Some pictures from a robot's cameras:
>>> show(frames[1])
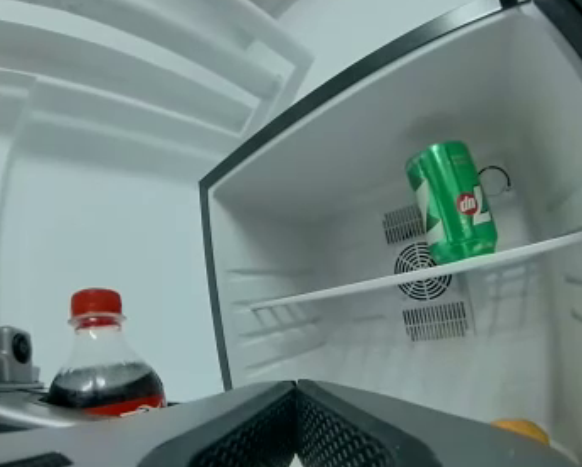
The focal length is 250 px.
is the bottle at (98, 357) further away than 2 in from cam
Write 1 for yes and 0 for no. 1
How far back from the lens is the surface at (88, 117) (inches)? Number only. 29.3
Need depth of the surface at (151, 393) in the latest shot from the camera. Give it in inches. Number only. 3.8
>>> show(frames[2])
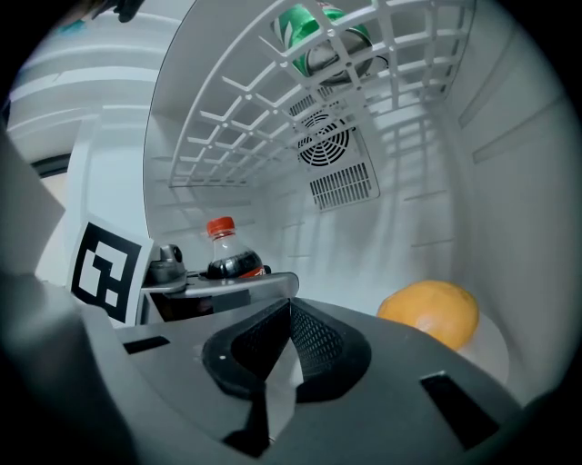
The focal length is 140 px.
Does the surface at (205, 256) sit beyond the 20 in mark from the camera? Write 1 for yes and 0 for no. 0
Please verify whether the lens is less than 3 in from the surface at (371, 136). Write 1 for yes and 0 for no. 0
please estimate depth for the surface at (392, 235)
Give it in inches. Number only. 6.2
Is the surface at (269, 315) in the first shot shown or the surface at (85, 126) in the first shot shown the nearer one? surface at (269, 315) in the first shot shown
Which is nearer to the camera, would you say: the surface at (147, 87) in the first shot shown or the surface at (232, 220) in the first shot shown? surface at (232, 220) in the first shot shown
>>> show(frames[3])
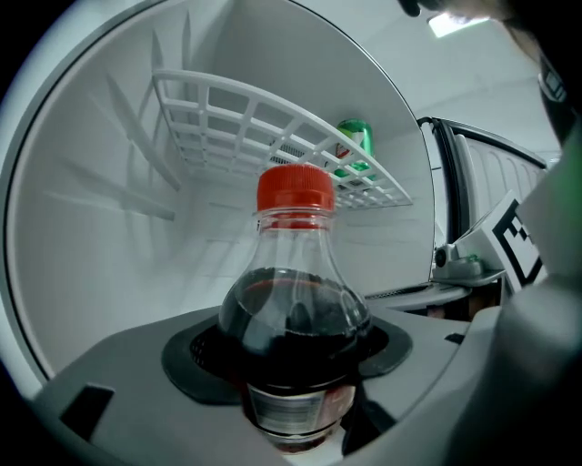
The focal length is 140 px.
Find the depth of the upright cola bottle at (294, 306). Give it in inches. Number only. 3.2
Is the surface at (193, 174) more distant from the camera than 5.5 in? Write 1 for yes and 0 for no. 1
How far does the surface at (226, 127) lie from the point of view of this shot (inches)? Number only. 7.7
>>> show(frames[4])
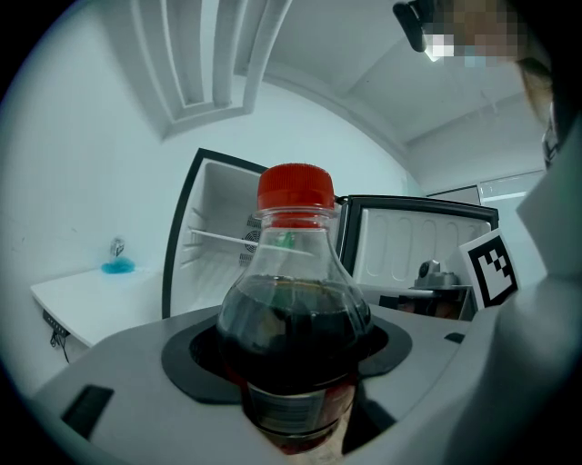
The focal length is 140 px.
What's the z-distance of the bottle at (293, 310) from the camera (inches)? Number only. 3.1
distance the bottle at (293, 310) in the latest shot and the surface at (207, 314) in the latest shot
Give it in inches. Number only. 3.1
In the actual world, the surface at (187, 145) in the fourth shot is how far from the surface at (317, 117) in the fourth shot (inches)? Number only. 42.7
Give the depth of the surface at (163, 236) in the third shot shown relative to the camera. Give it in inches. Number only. 5.0
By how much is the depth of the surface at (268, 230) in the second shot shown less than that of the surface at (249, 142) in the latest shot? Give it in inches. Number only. 19.2
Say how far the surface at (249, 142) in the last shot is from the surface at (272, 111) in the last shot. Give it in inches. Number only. 15.6
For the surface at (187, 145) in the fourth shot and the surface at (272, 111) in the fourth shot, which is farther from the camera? surface at (272, 111) in the fourth shot
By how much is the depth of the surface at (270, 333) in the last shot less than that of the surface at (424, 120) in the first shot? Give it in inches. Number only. 6.1
